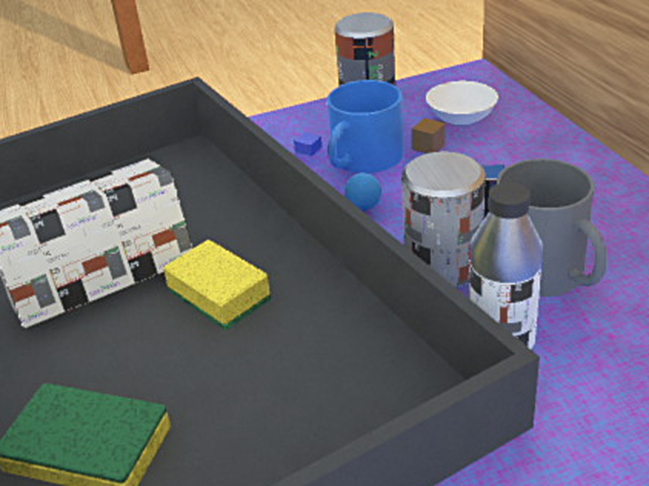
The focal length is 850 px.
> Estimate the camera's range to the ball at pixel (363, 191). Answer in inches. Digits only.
34.6
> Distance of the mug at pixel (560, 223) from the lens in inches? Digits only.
28.6
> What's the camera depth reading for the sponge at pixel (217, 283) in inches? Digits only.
30.3
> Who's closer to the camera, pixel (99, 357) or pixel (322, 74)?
pixel (99, 357)
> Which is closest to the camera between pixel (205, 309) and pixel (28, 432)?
pixel (28, 432)
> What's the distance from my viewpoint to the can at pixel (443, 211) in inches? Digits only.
29.0
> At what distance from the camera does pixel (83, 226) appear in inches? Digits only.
30.1
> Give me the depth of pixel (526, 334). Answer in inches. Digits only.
27.0
